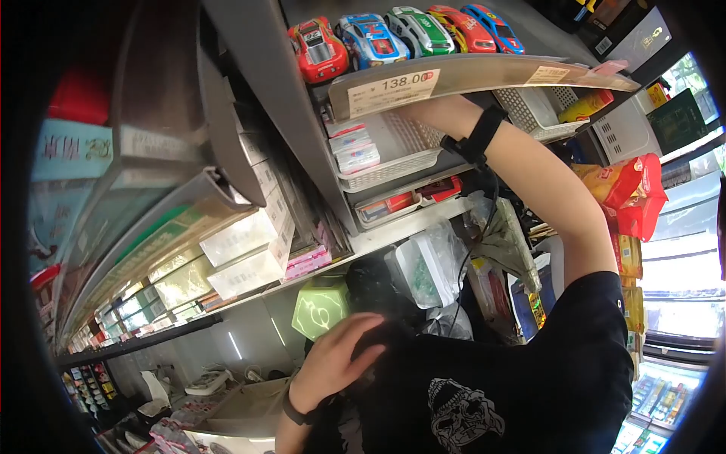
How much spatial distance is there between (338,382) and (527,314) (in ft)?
2.108

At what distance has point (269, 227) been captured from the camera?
11.9 centimetres

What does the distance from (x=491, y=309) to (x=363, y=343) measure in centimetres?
78.8

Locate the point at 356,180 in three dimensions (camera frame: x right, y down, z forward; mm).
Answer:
(-36, -68, 320)

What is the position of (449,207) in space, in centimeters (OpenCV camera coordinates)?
(20.2, -6.6, 68.5)

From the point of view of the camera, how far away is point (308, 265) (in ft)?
0.779

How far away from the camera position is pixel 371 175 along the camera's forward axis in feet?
1.051

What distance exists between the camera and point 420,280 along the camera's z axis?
65.5 centimetres

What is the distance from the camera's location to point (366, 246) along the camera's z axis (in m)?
0.655

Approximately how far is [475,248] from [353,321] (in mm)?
580

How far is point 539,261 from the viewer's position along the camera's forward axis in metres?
0.603

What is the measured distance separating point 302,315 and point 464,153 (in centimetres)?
93.6

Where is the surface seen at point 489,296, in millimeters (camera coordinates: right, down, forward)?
(511, 324, 1005)

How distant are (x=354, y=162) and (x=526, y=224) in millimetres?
450

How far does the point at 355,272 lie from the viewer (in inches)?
45.44

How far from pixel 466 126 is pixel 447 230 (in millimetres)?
438

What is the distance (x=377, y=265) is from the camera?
1153mm

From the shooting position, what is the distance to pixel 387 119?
0.374m
